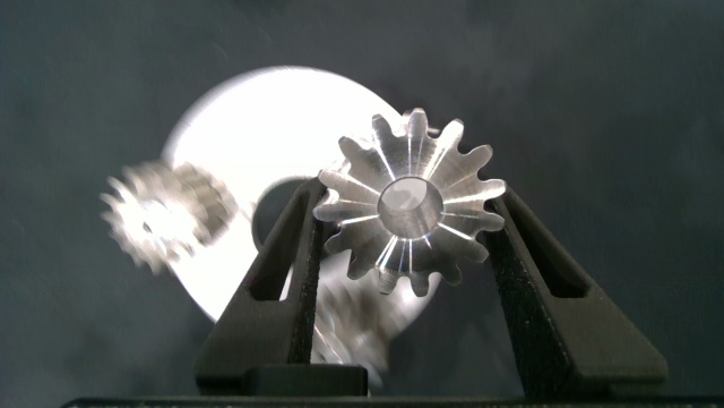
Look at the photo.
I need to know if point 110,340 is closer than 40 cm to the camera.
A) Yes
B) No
A
